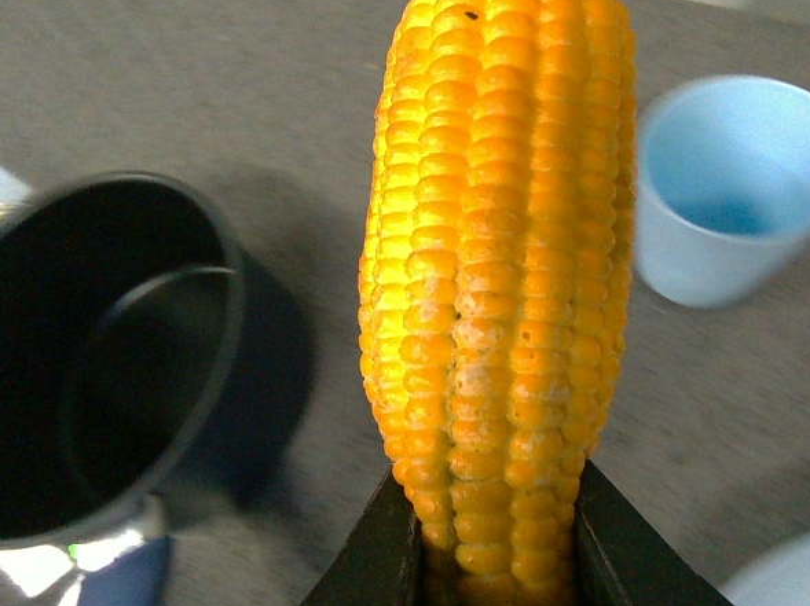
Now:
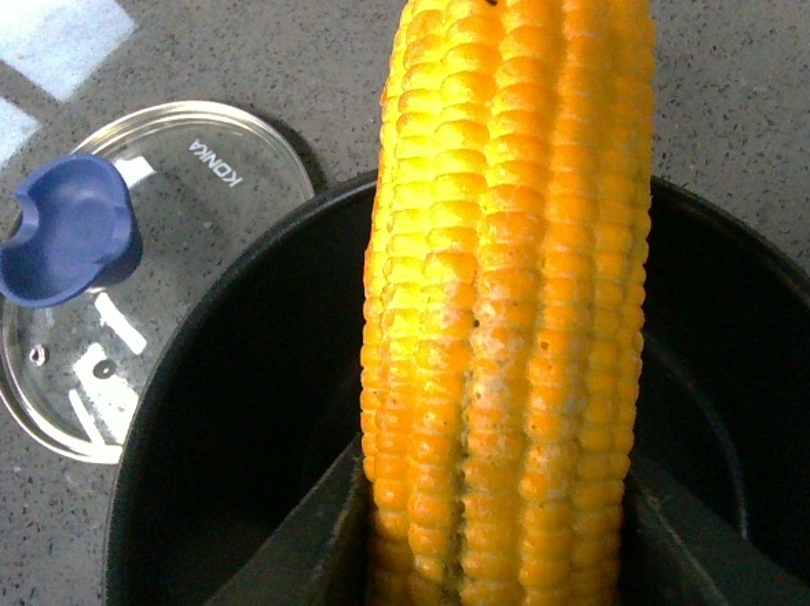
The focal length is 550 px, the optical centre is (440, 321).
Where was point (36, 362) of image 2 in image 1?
out of view
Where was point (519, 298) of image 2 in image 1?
moved
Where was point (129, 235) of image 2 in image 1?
out of view
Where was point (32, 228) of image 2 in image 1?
out of view
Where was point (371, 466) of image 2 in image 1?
moved
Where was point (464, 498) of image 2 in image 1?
moved
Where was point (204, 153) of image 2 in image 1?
out of view
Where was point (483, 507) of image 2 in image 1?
moved
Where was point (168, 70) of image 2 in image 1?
out of view
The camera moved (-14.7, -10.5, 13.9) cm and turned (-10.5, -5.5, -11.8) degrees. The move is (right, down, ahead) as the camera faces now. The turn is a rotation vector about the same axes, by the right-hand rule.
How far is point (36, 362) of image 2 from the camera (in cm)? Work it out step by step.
In image 1: out of view, so can't triangulate
Depth by eye ≈ 22.5 cm
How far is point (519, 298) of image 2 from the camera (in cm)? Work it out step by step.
In image 1: it moved, so can't triangulate
Depth by eye ≈ 7.3 cm
